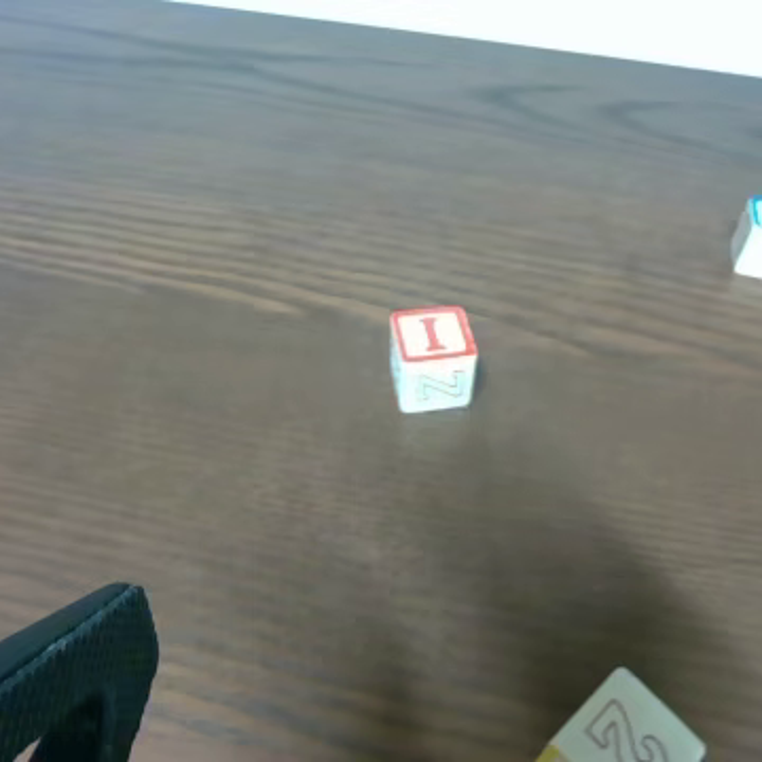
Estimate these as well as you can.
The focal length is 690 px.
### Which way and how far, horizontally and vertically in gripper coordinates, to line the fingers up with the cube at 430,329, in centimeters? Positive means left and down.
(1.2, 3.1)

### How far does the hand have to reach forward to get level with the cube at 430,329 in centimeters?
18.7

